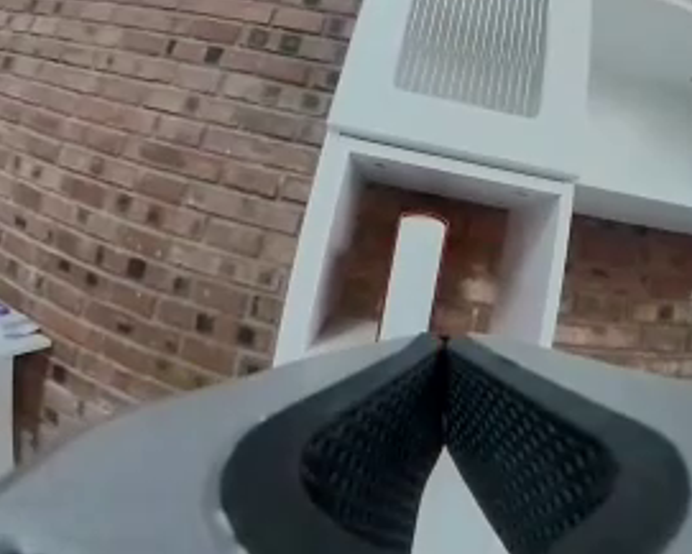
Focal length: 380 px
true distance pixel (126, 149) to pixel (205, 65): 0.250 meters
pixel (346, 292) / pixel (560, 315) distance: 0.417 meters
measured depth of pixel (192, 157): 0.769 meters
